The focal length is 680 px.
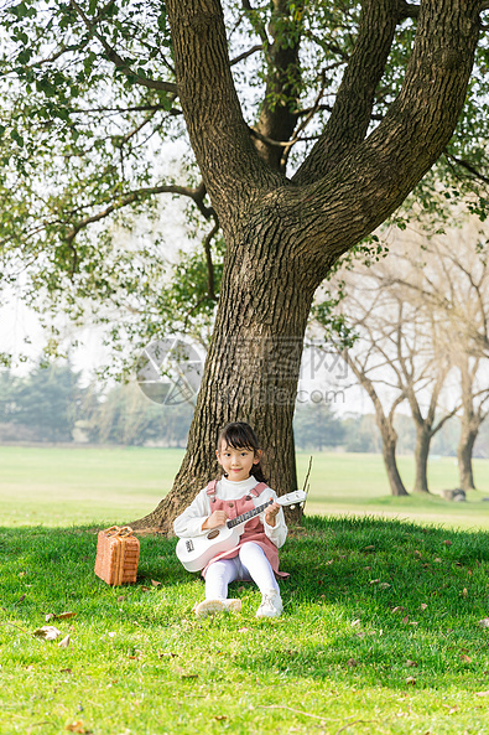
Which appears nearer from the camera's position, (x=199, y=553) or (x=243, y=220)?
(x=199, y=553)

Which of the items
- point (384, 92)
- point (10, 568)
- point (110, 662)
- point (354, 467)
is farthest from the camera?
point (354, 467)

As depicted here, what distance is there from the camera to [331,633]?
12.8ft

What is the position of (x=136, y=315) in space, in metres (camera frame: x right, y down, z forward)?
(-2.97, -1.43, 18.73)

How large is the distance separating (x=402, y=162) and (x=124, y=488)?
2497cm

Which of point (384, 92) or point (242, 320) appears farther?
point (384, 92)

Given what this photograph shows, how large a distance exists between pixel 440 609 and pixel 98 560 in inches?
96.6

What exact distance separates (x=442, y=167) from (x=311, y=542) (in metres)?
7.18

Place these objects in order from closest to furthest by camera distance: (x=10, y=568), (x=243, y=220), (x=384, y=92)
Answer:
(x=10, y=568)
(x=243, y=220)
(x=384, y=92)

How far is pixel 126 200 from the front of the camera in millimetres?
10010

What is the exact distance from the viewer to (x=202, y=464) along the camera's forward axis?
6.13 m

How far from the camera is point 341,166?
612cm

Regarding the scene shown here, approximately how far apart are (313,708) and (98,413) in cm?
4585

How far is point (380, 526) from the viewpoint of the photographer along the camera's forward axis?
683 cm

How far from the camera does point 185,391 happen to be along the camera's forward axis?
23.1 meters

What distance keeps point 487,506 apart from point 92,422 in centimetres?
3189

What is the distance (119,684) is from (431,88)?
5.12 m

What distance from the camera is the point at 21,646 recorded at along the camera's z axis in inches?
146

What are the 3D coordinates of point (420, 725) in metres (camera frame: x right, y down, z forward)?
(0.72, 1.47, 2.79)

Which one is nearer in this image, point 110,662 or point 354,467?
point 110,662

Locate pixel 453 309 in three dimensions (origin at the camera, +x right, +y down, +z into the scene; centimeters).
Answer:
(617, -171, 2007)

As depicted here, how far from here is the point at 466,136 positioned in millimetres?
9117

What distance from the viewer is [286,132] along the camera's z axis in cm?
883
